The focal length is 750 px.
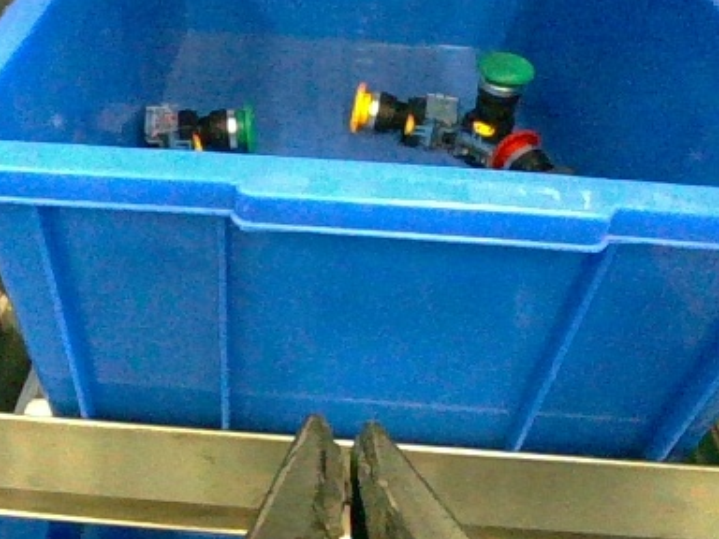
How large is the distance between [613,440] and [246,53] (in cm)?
46.6

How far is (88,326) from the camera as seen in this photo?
30.4 cm

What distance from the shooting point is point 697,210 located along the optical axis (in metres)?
0.255

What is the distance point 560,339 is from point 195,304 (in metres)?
0.144

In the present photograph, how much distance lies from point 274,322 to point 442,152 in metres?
0.309

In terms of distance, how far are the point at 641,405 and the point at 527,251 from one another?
12.4cm

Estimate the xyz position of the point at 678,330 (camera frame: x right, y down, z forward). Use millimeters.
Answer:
(127, 24, 314)

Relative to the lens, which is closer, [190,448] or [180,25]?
[190,448]

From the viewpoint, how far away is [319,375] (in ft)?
1.064

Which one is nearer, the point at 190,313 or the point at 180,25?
the point at 190,313

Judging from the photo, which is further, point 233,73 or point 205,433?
point 233,73

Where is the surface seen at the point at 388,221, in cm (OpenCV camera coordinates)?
(0.9, -1.6, 25.2)

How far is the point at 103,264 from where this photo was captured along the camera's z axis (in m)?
0.279

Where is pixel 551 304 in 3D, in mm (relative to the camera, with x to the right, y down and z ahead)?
(72, 13, 294)

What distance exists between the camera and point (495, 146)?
56.2 centimetres

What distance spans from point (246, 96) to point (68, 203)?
1.291 ft

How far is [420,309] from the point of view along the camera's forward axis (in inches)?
11.65

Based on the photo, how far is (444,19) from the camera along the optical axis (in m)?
0.691

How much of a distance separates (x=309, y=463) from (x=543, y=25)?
24.20 inches

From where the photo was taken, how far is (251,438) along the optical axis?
1.023 feet

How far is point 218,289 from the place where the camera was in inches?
11.25
